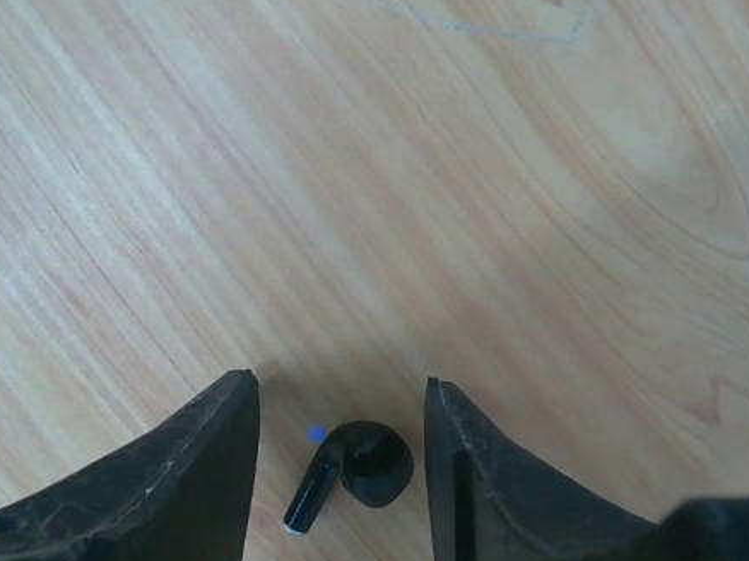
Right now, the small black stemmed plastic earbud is 15 millimetres from the gripper tips.
